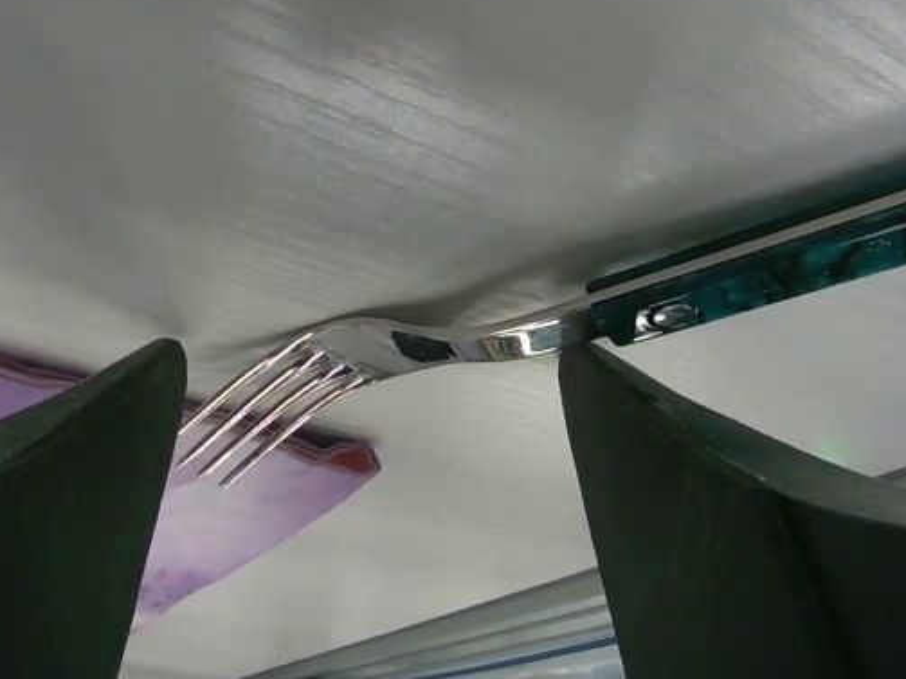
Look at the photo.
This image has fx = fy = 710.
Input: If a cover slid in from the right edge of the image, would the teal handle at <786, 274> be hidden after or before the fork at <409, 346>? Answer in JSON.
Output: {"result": "before"}
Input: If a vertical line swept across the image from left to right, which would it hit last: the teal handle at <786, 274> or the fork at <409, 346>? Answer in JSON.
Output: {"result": "the teal handle"}
